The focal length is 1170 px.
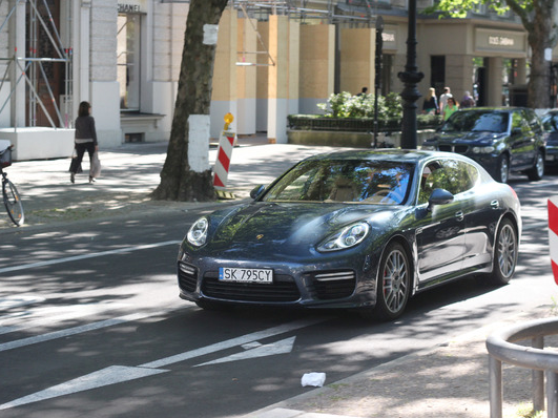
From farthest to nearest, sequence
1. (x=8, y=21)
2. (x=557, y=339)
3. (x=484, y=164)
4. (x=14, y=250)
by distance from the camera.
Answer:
(x=8, y=21), (x=484, y=164), (x=14, y=250), (x=557, y=339)

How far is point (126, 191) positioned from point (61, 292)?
10.1 metres

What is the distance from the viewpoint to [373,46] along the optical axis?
4228cm

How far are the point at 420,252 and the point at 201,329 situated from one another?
2110 mm

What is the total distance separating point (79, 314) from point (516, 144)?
1656cm

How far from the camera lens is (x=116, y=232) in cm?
1627

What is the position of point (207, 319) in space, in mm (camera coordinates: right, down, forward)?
(-609, 945, 9977)

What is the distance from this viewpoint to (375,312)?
31.9 feet

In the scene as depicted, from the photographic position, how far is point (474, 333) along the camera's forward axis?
8.88 m

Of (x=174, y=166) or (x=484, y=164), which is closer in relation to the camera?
(x=174, y=166)

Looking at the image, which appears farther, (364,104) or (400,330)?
(364,104)

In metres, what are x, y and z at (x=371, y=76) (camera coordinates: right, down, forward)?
(3.36, -4.83, 42.53)

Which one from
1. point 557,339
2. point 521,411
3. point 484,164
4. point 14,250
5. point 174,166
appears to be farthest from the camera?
point 484,164

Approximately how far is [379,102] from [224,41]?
504 cm

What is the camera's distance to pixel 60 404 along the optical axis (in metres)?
7.15

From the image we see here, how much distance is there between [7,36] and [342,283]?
2101 cm

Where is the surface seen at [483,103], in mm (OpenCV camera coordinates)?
(9872, -5088, 56371)

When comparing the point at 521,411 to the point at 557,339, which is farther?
the point at 557,339

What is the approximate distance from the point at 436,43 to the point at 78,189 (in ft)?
110

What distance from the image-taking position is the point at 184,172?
65.9 feet

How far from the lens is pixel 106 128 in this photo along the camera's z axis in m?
31.5

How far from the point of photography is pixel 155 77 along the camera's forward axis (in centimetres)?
3510

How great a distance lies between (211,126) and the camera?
35438mm
